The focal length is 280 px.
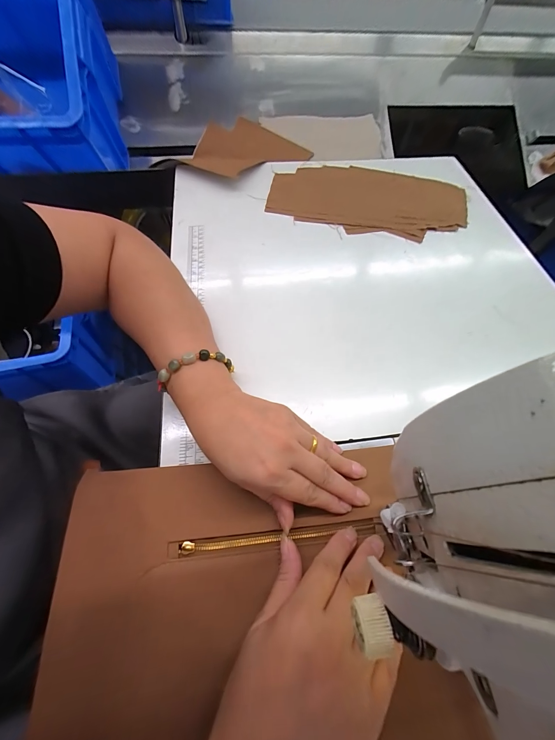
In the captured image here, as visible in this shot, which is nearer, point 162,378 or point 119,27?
point 162,378

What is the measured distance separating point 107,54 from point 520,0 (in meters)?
0.970

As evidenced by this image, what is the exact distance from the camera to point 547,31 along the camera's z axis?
71.6 cm

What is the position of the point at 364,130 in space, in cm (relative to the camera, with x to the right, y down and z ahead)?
(21.3, -58.9, 67.9)

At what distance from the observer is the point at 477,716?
0.612 feet

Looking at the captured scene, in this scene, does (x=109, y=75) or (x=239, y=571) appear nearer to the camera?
(x=239, y=571)

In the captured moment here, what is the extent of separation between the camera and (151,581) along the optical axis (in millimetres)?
216

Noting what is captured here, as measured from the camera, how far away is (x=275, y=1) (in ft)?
2.518

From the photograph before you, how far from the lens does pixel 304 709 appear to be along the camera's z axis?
0.145 m

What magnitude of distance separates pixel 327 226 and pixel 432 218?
0.545ft

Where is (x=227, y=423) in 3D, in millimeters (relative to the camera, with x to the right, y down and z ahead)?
(-42, 44, 230)

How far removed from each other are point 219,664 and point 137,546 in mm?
102

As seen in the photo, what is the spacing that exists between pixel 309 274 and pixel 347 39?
0.657 meters

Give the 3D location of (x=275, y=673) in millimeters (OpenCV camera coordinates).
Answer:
(-1, 169, 154)

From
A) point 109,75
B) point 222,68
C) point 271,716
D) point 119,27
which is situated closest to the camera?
point 271,716

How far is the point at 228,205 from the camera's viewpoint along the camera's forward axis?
448 mm

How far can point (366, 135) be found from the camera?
688 mm

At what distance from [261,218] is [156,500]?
0.423 metres

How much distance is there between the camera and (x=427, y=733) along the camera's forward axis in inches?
7.33

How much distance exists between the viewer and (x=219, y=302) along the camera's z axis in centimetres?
54.9

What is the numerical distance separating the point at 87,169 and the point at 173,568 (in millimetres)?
616

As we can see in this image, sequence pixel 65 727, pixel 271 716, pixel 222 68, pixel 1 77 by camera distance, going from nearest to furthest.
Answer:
pixel 271 716 < pixel 65 727 < pixel 1 77 < pixel 222 68

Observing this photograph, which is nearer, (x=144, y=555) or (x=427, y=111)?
(x=144, y=555)
